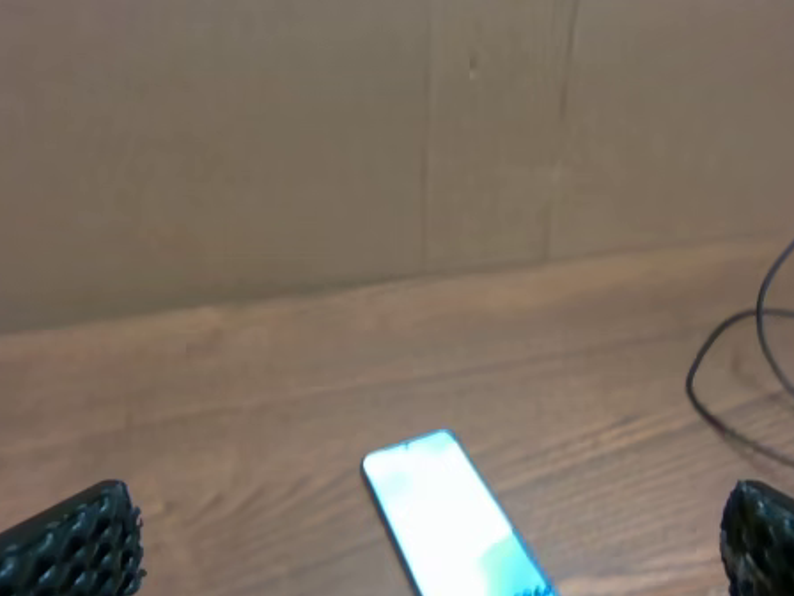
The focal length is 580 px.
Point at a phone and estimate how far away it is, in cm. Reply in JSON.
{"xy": [486, 589], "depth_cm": 34.5}
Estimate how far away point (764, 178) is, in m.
0.694
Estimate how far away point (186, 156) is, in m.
0.533
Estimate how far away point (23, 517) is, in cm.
40.0
